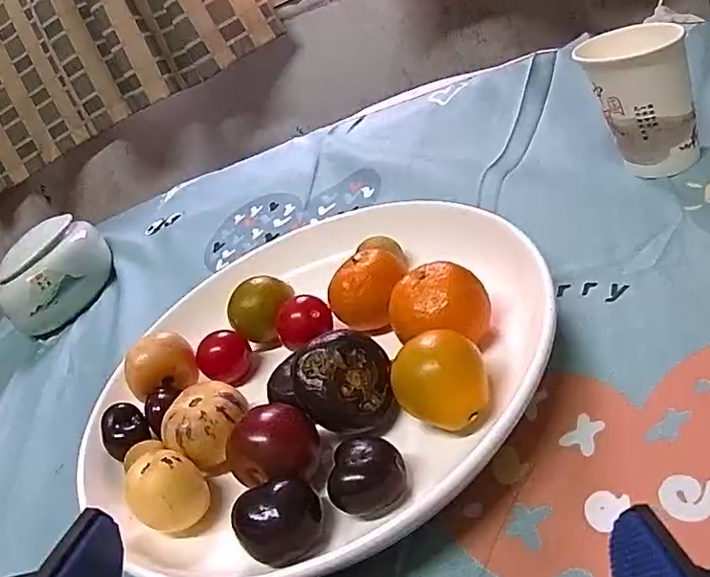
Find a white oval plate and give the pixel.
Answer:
[195, 566]

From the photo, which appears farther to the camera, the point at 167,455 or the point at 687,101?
the point at 687,101

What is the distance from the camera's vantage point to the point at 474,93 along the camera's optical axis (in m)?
0.529

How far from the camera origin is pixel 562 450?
0.689ft

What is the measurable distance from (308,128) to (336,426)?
980mm

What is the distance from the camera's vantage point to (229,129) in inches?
45.64

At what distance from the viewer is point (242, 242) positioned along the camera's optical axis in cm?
50.1

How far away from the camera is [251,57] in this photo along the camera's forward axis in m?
1.070

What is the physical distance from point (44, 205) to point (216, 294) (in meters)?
1.151

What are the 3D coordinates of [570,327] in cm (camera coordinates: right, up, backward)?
(9.9, -1.7, -26.0)

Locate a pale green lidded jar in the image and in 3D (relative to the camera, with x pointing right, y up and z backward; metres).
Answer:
(53, 275), at (-0.301, 0.018, -0.535)

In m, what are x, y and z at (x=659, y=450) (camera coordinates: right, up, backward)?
(0.111, -0.057, -0.188)

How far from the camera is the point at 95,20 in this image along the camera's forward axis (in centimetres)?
91.6

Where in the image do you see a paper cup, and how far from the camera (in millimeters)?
(642, 112), 304 millimeters

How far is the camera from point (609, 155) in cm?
37.0

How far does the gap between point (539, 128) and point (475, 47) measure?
65.0cm

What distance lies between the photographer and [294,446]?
227mm

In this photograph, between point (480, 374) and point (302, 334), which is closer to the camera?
point (480, 374)

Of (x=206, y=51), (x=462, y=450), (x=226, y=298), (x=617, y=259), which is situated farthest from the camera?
(x=206, y=51)

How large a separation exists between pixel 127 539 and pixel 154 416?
7.5 centimetres
